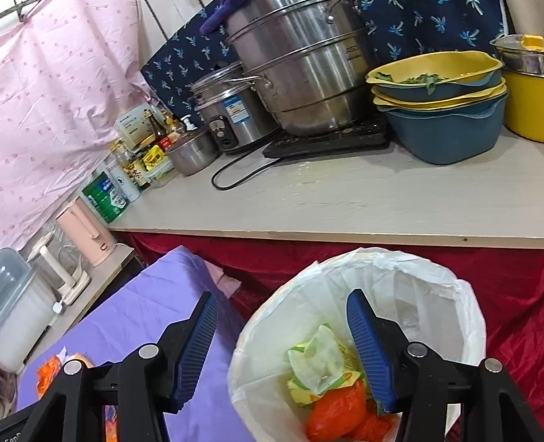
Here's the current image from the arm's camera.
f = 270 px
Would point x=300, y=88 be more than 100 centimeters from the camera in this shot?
nope
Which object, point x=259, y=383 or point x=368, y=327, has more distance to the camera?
point x=259, y=383
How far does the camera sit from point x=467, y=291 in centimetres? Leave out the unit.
19.8
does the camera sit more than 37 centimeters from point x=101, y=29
yep
